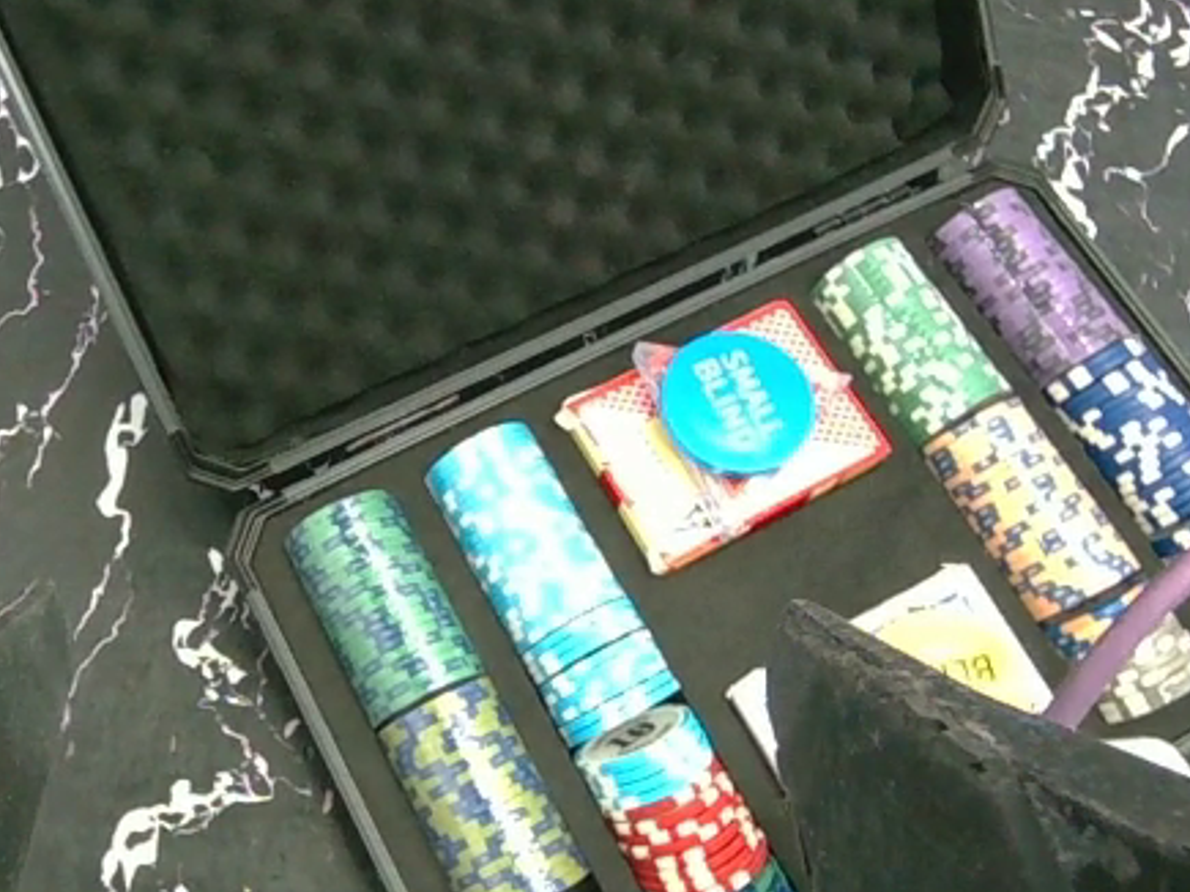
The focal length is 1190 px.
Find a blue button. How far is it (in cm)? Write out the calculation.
Pixel: (739, 398)
Edge pixels: (680, 348), (788, 456)
Size in pixels = sqrt((788 - 680)^2 + (456 - 348)^2) = 153 px
Actual size ≈ 4.9 cm
Distance = focal length * actual size / size in pixels = 1190 * 4.9 / 153 = 38.1 cm
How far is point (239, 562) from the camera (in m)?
0.383
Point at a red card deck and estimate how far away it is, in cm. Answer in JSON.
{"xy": [646, 461], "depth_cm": 38.6}
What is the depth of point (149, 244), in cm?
37.8
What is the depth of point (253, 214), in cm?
38.7
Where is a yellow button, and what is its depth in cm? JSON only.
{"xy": [961, 641], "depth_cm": 35.9}
